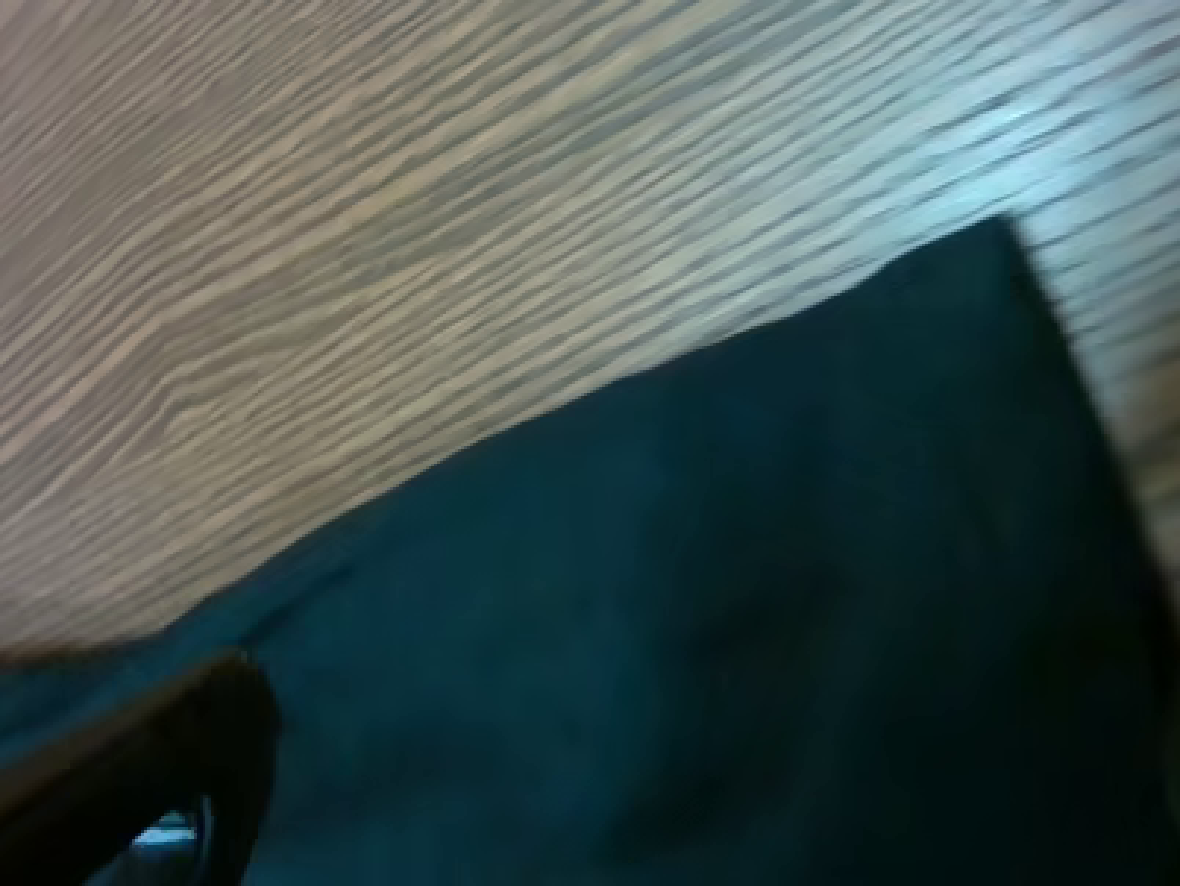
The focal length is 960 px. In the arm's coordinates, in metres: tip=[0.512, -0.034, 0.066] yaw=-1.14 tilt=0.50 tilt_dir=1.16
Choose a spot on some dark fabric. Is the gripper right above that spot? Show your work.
Dark fabric: at (738, 638)
Going straight down, the gripper lands at: (867, 536)
Offset right in the image ≈ -0.024 m
Offset up in the image ≈ -0.021 m
Image right, in the arm's axes = (cos(yaw), sin(yaw)) = (cos(-1.14), sin(-1.14)) = (0.418, -0.909)
Image up, in the arm's axes = (-sin(yaw), cos(yaw)) = (0.909, 0.418)
Move = offset right × image right + offset up × image up = -0.024 × (0.418, -0.909) + (-0.021) × (0.909, 0.418) = (-0.029, 0.013) m
Target = tip + move = (0.512, -0.034) + (-0.029, 0.013) = (0.483, -0.021) m
Length of the move = √((-0.029)² + 0.013²) = 0.032 m
Lined up (within 0.02 m)? 0.032 ≥ 0.02, so no
